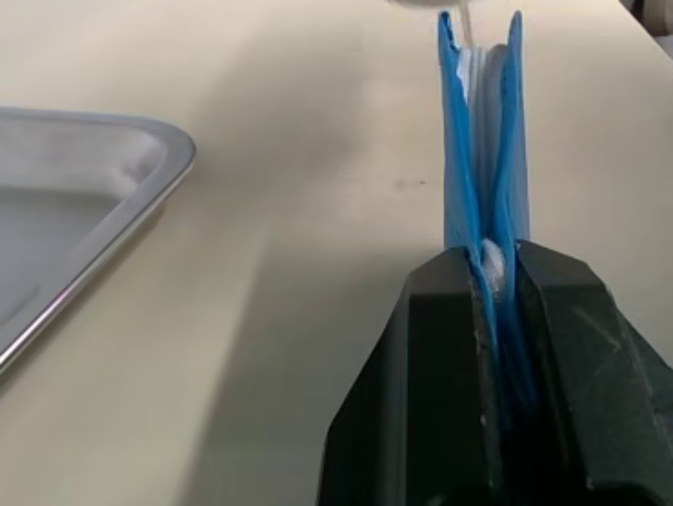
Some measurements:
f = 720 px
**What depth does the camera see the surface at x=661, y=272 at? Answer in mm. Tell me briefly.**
The surface at x=661, y=272 appears at a camera distance of 231mm.

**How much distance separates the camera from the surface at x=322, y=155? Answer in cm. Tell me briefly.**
Looking through the camera, the surface at x=322, y=155 is about 32.2cm away.

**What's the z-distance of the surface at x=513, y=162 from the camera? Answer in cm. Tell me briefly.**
The camera is separated from the surface at x=513, y=162 by 10.5cm.

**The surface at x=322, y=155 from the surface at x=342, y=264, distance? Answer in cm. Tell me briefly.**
The 3D distance between the surface at x=322, y=155 and the surface at x=342, y=264 comes to 8.7cm.

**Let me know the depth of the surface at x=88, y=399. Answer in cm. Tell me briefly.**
Seen from the camera, the surface at x=88, y=399 lies at a depth of 20.3cm.

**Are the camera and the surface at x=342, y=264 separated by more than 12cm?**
Yep.

